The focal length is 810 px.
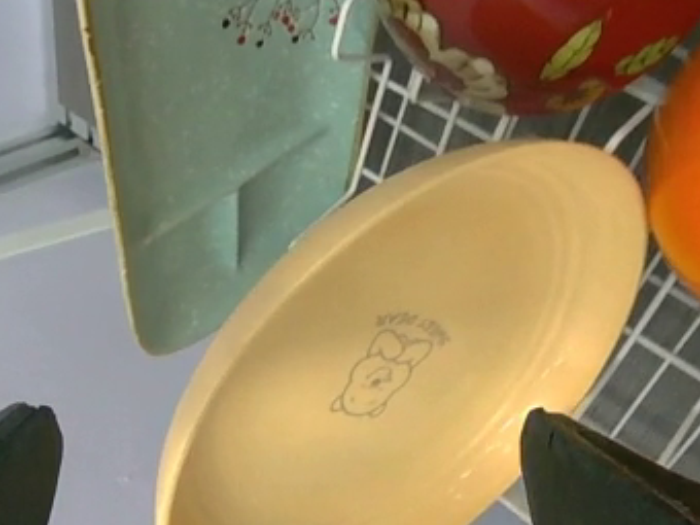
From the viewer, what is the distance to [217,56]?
0.303 m

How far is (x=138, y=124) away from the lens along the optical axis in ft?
0.908

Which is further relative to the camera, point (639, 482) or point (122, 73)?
point (122, 73)

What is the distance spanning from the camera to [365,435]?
0.967 feet

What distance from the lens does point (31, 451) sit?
12.8cm

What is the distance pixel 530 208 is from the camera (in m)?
0.254

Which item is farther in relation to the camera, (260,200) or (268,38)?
(260,200)

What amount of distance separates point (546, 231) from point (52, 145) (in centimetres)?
53.1

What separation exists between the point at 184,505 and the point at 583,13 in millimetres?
175

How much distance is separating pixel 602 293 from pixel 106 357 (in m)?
0.354

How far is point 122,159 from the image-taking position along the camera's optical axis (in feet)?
0.887

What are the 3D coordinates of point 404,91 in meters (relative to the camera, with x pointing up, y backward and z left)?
(0.074, -0.361, -0.023)

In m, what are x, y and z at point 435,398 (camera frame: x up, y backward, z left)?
(-0.052, -0.309, -0.032)

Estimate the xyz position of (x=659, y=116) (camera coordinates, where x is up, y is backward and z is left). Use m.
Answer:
(0.046, -0.263, -0.097)

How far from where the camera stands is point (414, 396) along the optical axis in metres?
0.302

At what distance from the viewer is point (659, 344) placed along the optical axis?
1.140 ft

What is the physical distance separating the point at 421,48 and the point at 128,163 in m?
0.105

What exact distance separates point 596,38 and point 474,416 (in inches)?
6.13

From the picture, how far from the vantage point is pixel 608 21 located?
23.0 cm

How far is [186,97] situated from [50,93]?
16.60 inches

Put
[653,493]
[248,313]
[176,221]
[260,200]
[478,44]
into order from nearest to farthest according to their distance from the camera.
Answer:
[653,493], [248,313], [478,44], [176,221], [260,200]

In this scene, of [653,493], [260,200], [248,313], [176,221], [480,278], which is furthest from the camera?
[260,200]

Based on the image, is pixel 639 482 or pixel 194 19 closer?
pixel 639 482
